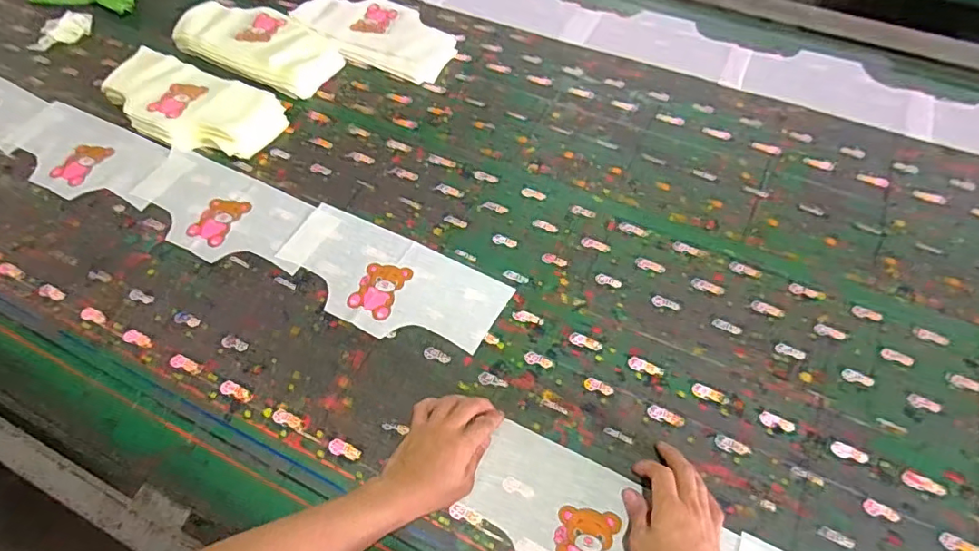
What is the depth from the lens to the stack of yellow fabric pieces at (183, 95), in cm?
86.2
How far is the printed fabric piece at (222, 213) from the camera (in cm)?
77.6
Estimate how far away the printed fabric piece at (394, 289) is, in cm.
71.2
